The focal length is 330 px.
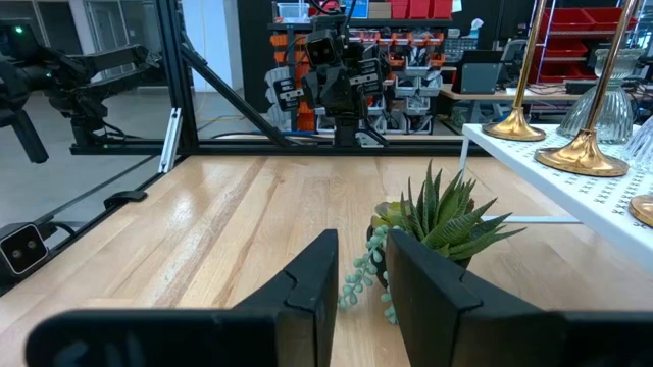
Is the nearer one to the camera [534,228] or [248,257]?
[248,257]

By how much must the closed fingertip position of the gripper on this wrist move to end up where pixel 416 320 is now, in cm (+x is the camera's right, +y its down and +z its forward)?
(1.1, 1.4, -3.1)

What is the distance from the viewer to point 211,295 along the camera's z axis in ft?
1.106

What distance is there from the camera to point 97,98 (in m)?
0.735

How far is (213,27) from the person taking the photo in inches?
185.98

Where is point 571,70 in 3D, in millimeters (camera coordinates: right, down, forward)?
(3295, -1550, 4420)

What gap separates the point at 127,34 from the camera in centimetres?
458.1

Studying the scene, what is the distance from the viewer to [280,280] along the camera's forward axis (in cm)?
6.9

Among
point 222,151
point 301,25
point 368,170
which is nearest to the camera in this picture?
point 368,170

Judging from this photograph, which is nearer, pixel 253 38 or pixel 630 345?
pixel 630 345

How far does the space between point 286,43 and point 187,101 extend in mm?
2131

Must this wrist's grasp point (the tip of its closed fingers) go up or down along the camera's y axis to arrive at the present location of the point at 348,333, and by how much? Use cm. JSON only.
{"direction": "down", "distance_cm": 11.2}

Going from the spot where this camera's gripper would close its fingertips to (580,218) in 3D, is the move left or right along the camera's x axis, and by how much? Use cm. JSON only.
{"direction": "right", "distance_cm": 15.7}

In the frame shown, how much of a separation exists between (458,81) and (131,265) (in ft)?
7.509

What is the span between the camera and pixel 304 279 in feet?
0.229

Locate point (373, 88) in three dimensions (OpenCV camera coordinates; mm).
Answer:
(77, -163, 553)

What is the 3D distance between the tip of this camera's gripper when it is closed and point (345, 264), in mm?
282

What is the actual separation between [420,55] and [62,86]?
6.585 ft

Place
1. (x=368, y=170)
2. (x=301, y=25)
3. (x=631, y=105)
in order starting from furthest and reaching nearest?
1. (x=301, y=25)
2. (x=368, y=170)
3. (x=631, y=105)

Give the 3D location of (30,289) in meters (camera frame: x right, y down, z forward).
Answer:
(-0.315, 0.109, 0.347)

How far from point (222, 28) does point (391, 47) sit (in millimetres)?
3429

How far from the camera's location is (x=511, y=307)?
0.058 metres

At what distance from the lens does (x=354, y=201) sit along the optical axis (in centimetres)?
53.5

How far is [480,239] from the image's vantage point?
0.868 ft

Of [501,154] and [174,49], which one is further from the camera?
[174,49]

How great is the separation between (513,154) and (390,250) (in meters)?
0.272

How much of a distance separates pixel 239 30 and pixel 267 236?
477.9 centimetres
